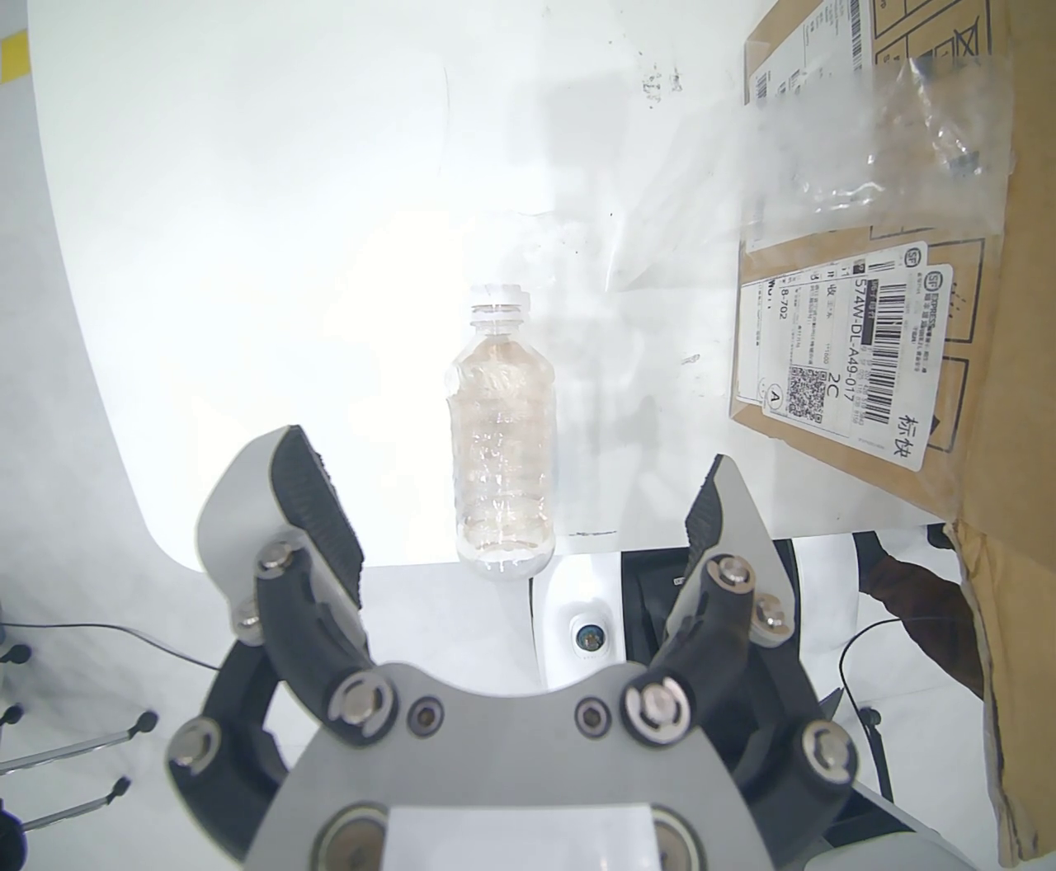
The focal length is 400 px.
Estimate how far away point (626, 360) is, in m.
0.272
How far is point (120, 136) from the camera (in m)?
0.225
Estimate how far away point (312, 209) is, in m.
0.242
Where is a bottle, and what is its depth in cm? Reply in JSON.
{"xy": [500, 382], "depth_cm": 23.6}
